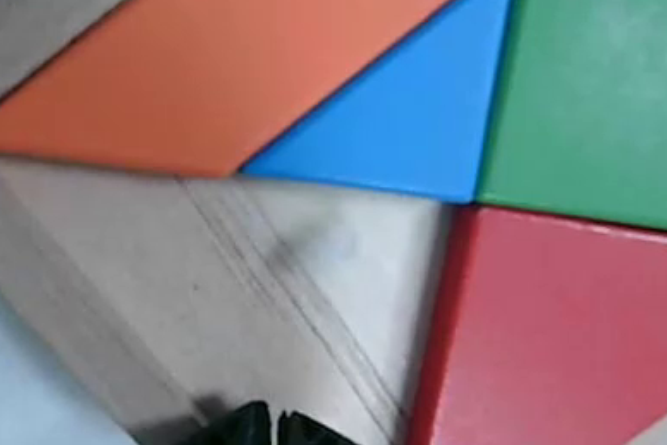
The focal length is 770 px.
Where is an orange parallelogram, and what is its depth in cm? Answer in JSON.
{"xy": [241, 33], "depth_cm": 10.8}
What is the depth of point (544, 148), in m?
0.119
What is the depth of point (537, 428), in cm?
13.2
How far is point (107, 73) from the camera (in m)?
0.106
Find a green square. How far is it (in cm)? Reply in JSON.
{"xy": [618, 85], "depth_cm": 11.9}
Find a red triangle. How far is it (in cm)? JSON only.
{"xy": [600, 351], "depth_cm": 13.0}
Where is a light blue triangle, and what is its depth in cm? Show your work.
Position in the image: (403, 109)
Opposite edges: (378, 62), (476, 185)
Size in pixels = sqrt((476 - 378)^2 + (185 - 62)^2) = 157 px
True size ≈ 2.4 cm
Distance = focal length * true size / size in pixels = 770 * 2.4 / 157 = 11.8 cm
